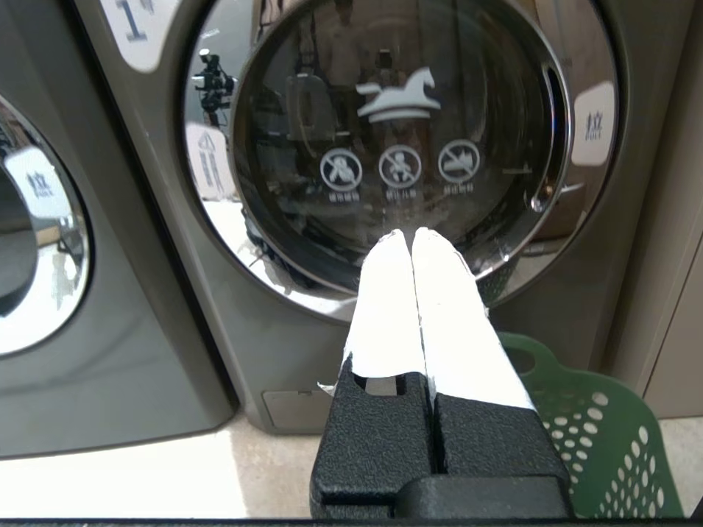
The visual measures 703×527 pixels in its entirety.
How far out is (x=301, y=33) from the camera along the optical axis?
1.670ft

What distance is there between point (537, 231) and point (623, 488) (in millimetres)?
353

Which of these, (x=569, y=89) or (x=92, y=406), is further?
(x=92, y=406)

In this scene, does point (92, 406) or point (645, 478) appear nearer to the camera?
point (645, 478)

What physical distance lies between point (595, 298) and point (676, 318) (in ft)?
0.41

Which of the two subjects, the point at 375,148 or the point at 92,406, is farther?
the point at 92,406

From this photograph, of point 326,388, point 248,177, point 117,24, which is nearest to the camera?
point 117,24

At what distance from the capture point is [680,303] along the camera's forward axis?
68.6 centimetres

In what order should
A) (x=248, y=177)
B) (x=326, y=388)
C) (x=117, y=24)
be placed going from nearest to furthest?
(x=117, y=24), (x=248, y=177), (x=326, y=388)

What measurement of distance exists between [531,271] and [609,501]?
1.108 ft

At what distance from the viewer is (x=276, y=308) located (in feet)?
2.39

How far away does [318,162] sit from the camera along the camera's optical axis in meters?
0.59

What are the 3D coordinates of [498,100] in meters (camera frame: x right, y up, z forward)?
(0.172, 0.190, 0.552)

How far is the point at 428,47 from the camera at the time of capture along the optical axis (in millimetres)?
519

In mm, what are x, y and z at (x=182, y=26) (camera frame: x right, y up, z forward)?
(-175, 245, 501)

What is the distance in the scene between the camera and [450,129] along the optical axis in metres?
0.57

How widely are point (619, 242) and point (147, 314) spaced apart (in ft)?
2.36

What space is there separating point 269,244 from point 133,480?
0.59 m

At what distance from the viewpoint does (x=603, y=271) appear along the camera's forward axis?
68.7 centimetres

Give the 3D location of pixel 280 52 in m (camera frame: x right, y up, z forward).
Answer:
(-0.077, 0.227, 0.520)

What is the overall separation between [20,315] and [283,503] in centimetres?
52.0

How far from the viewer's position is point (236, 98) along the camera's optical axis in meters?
0.55

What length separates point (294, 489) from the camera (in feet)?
2.79
